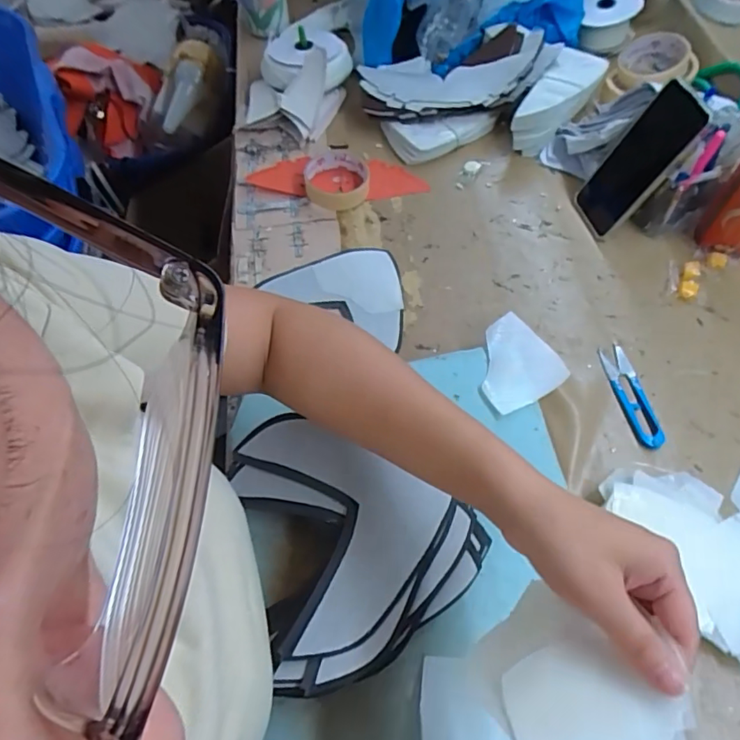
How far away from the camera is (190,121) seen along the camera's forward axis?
108.9 cm

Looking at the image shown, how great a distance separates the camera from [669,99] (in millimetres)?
543

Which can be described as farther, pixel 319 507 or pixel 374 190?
pixel 374 190

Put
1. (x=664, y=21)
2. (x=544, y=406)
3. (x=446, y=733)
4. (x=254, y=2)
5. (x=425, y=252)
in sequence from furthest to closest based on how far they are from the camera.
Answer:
(x=254, y=2) > (x=664, y=21) > (x=425, y=252) > (x=544, y=406) > (x=446, y=733)

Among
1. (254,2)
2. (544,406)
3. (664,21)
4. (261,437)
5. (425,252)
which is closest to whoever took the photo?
(261,437)

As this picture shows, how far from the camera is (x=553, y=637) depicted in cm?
28.9

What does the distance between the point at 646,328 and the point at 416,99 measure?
42.7 centimetres

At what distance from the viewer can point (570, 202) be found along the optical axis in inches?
25.73

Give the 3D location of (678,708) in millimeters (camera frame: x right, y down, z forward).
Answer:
(149, 164, 240)

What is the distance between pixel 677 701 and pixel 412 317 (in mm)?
428

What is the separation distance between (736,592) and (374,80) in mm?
734

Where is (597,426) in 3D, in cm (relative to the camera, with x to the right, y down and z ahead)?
(22.6, 5.6, 51.0)

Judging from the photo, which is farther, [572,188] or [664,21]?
[664,21]

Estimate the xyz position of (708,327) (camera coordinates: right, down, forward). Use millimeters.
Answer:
(369, -46, 559)

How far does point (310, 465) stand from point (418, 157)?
1.558 ft

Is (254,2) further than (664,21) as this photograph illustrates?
Yes

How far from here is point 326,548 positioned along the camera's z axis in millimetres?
435

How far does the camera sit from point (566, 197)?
26.04 inches

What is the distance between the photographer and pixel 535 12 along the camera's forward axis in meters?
0.748

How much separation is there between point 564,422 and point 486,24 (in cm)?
58.8

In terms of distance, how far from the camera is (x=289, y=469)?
1.441 feet

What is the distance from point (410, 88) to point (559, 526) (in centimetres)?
65.2

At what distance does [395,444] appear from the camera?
345 millimetres
